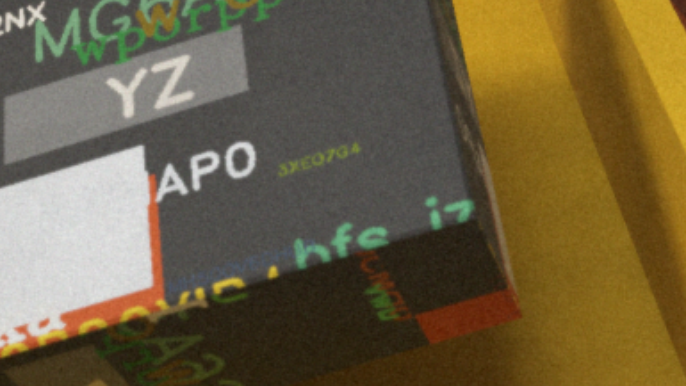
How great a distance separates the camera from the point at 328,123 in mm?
355

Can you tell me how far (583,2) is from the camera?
1.535ft

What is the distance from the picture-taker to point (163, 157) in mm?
364

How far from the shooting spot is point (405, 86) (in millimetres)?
354

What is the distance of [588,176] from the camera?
480mm

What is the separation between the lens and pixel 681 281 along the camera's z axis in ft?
1.267

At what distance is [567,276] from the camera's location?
44.3 cm

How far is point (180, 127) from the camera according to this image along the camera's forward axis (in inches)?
14.47

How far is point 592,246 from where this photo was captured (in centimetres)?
45.2
